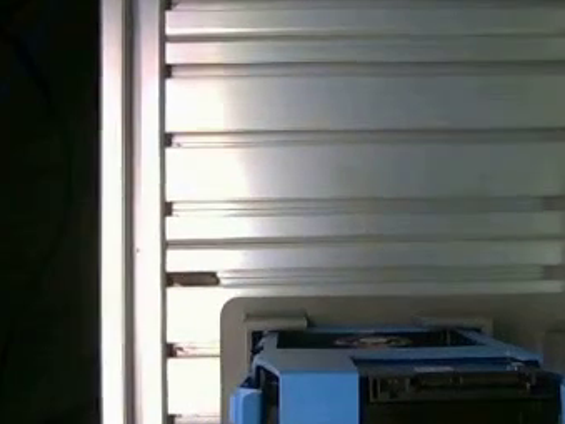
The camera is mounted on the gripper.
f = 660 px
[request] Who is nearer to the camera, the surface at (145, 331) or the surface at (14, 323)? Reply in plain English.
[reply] Going with the surface at (145, 331).
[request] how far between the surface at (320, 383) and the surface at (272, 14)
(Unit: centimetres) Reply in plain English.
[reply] I get 24.1 cm.
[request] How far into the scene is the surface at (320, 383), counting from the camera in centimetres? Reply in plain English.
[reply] I'd estimate 21.3 cm.
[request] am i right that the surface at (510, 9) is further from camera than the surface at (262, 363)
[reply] yes
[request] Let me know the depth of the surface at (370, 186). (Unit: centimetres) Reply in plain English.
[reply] Roughly 37.7 cm from the viewpoint.
